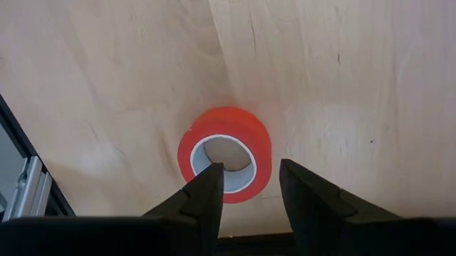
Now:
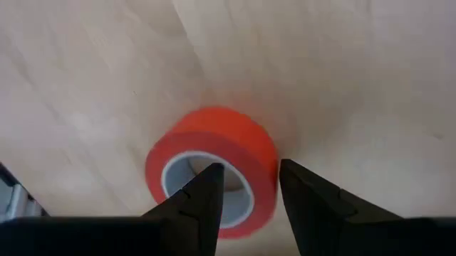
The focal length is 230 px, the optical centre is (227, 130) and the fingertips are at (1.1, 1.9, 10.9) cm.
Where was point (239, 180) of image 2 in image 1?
[249, 156]
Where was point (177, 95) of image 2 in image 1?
[204, 95]
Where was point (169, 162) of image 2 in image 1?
[198, 143]
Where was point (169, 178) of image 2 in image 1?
[196, 155]
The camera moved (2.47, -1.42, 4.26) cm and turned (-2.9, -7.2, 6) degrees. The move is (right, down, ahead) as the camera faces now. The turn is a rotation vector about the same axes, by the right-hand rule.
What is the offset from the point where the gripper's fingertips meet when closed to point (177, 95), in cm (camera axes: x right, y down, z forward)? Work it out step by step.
Match in image 1: (204, 95)
Lens distortion: small
With the camera's turn undone = (204, 95) rotated by (2.9, 7.2, -6) degrees = (229, 84)
Parallax in x = 229 - 177 = 52 px
Pixels from centre = 229 - 227 = 2 px
Depth = (focal length * move right - pixels from centre * move ahead) / parallax = (230 * 2.47 - 2 * 4.26) / 52 = (568.1 - 8.52) / 52 = 559.58 / 52 = 10.8 cm
Right of the camera = (x - centre x) * depth / focal length = (177 - 227) * 10.8 / 230 = -2.3 cm
Down from the camera = (y - centre y) * depth / focal length = (95 - 130) * 10.8 / 230 = -1.6 cm
From the fingertips = (right, down, depth) - fingertips = (-2.3, -1.6, 10.8) - (1.1, 1.9, 10.9) = (-3.4, -3.5, -0.1) cm
If I closed now, would that point be between the fingertips? no
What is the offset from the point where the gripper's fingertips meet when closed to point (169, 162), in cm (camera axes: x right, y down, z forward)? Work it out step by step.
Match in image 1: (198, 143)
Lens distortion: small
With the camera's turn undone = (198, 143) rotated by (2.9, 7.2, -6) degrees = (228, 133)
Parallax in x = 228 - 169 = 59 px
Pixels from centre = 228 - 227 = 1 px
Depth = (focal length * move right - pixels from centre * move ahead) / parallax = (230 * 2.47 - 1 * 4.26) / 59 = (568.1 - 4.26) / 59 = 563.84 / 59 = 9.6 cm
Right of the camera = (x - centre x) * depth / focal length = (169 - 227) * 9.6 / 230 = -2.4 cm
Down from the camera = (y - centre y) * depth / focal length = (162 - 130) * 9.6 / 230 = 1.3 cm
From the fingertips = (right, down, depth) - fingertips = (-2.4, 1.3, 9.6) - (1.1, 1.9, 10.9) = (-3.5, -0.6, -1.3) cm
If I closed now, would that point be between the fingertips? maybe
